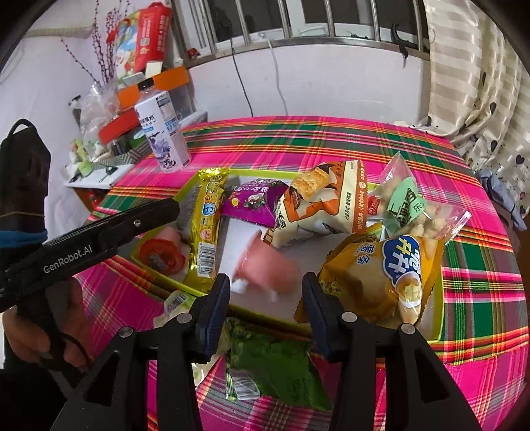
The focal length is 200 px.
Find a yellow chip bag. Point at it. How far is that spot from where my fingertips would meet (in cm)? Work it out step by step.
Where the fingertips would meet: at (266, 281), depth: about 12.9 cm
Yellow chip bag: at (201, 274), depth: about 17.0 cm
Forward = object depth - fingertip depth = 17.0 - 12.9 = 4.1 cm
Right of the fingertips: about -5.7 cm
Down from the fingertips: about 0.7 cm
Total distance = sqrt(forward^2 + right^2 + down^2) = sqrt(4.1^2 + (-5.7)^2 + 0.7^2) = 7.1 cm
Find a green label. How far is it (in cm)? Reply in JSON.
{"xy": [405, 205], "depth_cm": 13.5}
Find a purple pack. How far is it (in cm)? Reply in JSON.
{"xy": [252, 201], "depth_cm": 19.4}
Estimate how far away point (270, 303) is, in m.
0.158
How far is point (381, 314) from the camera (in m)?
0.092
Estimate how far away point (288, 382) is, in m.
0.089
